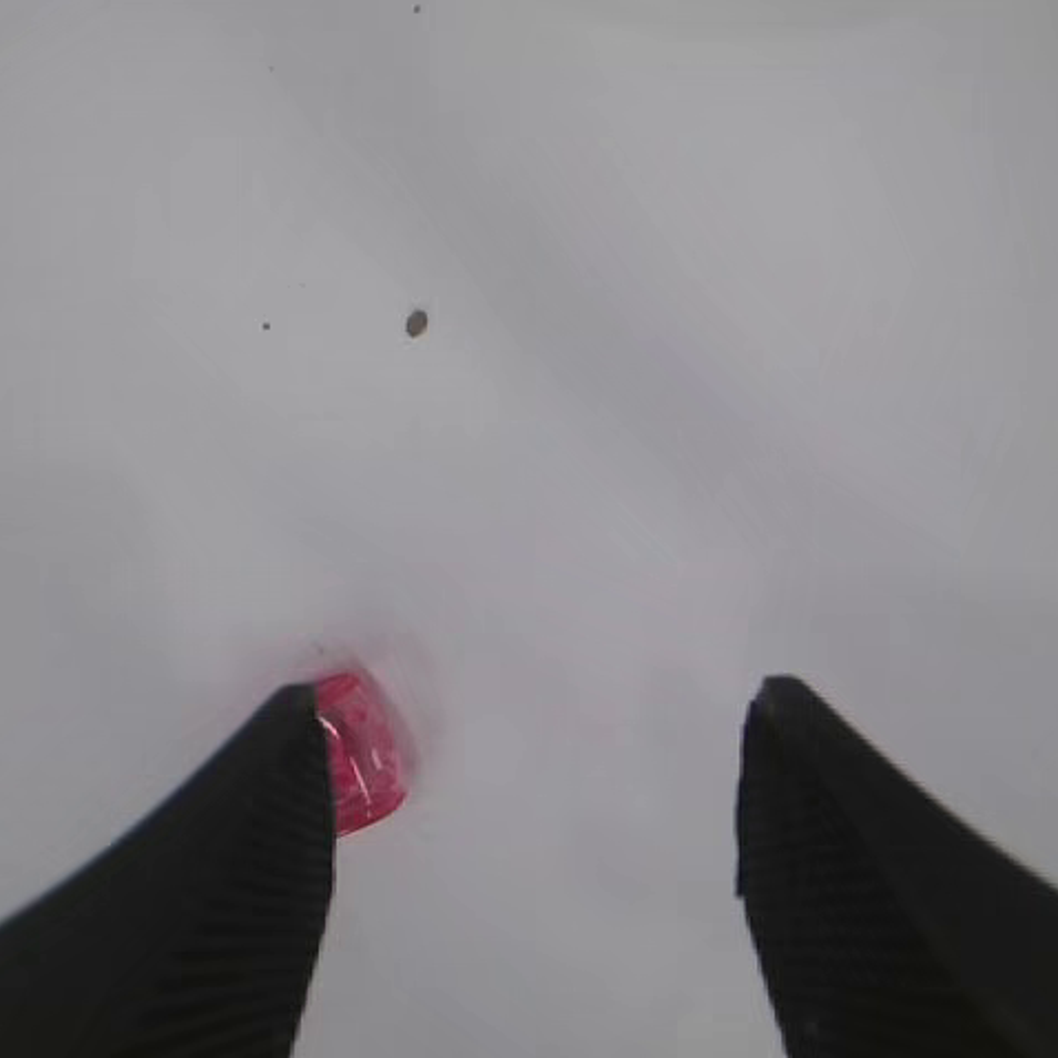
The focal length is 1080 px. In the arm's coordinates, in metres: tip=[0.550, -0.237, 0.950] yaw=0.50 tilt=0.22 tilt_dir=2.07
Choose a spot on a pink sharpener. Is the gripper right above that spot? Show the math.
Pink sharpener: pixel (361, 755)
Where the gripper would land: (518, 452)
Error right in the image ≈ -0.041 m
Error up in the image ≈ -0.075 m
Image right, in the arm's axes = (cos(yaw), sin(yaw)) = (cos(0.50), sin(0.50)) = (0.878, 0.479)
Image up, in the arm's axes = (-sin(yaw), cos(yaw)) = (-0.479, 0.878)
Move = error right · image right + error up · image up = -0.041 · (0.878, 0.479) + (-0.075) · (-0.479, 0.878) = (0.000, -0.085) m
Goal = tip + move = (0.550, -0.237) + (0.000, -0.085) = (0.550, -0.322) m
Length of the move = √(0.000² + (-0.085)²) = 0.085 m
Lined up (within 0.02 m)? 0.085 ≥ 0.02, so no
